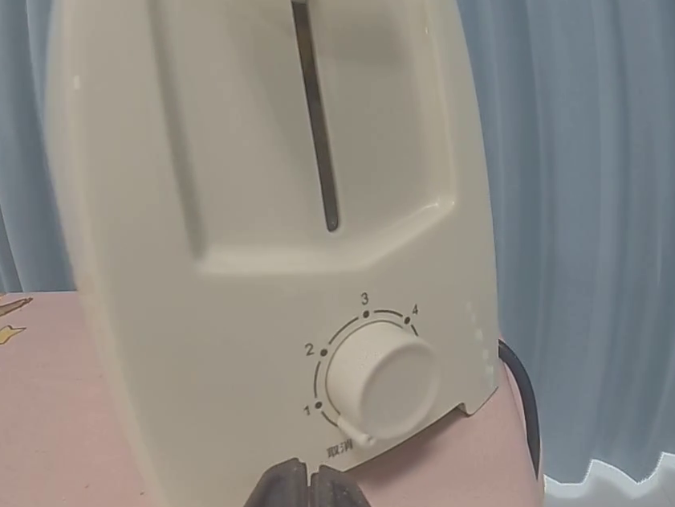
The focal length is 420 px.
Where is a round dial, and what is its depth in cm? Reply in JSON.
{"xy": [385, 378], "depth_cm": 9.8}
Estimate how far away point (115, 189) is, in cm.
8.0
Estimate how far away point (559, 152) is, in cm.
68.1
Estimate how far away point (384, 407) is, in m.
0.10
